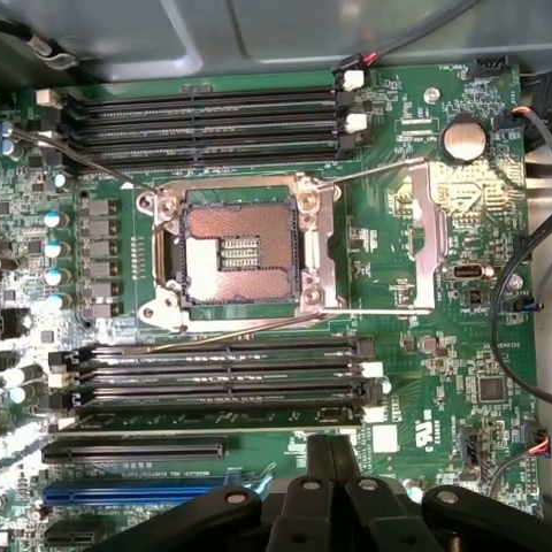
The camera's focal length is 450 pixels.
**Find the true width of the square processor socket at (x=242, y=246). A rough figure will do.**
About 0.06 m

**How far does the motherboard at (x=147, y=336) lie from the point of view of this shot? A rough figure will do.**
About 0.23 m

